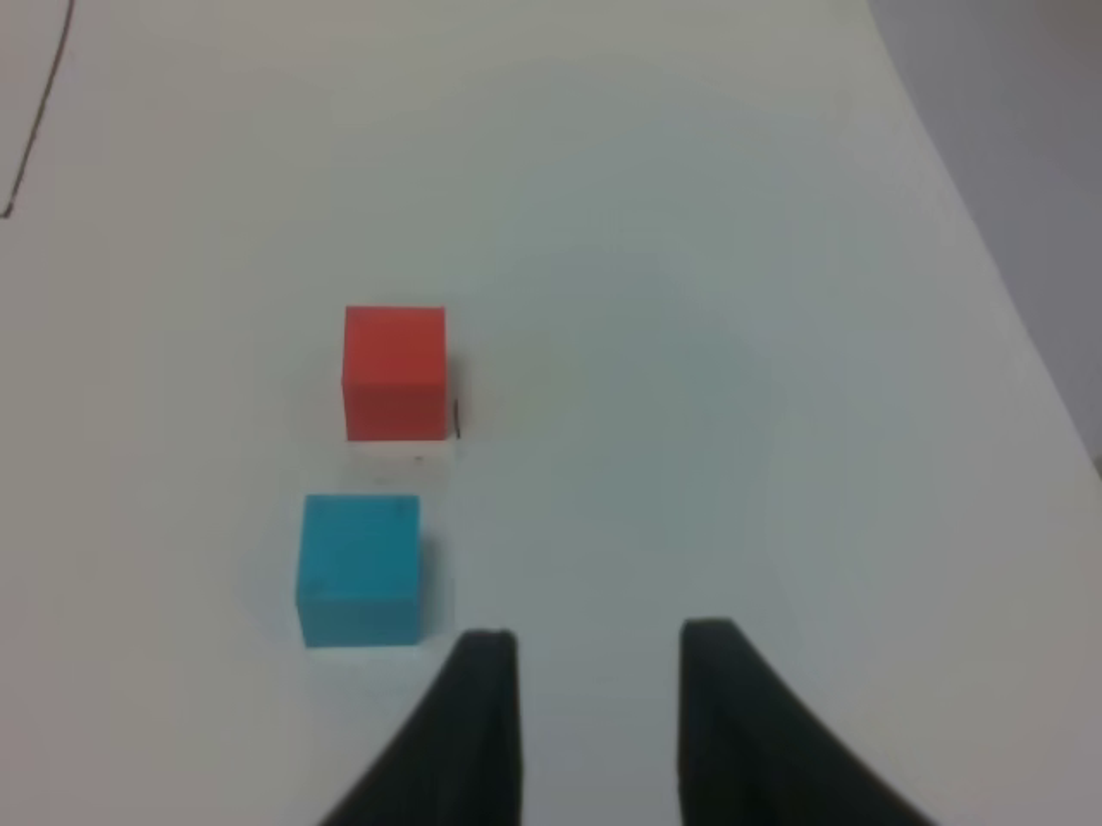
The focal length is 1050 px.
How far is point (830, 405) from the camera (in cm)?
47.4
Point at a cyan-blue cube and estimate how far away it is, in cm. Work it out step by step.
Pixel: (359, 570)
Endpoints: (359, 494), (359, 646)
Apparent size = 646 − 494 = 152 px
Real size ≈ 5.4 cm
Depth = focal length × real size / apparent size = 1050 × 5.4 / 152 = 37.3 cm
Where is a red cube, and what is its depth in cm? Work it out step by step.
Pixel: (393, 365)
Endpoints: (396, 307), (396, 439)
Apparent size = 439 − 307 = 132 px
Real size ≈ 5.4 cm
Depth = focal length × real size / apparent size = 1050 × 5.4 / 132 = 43.0 cm
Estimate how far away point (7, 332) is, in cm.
45.3
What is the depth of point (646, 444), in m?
0.450
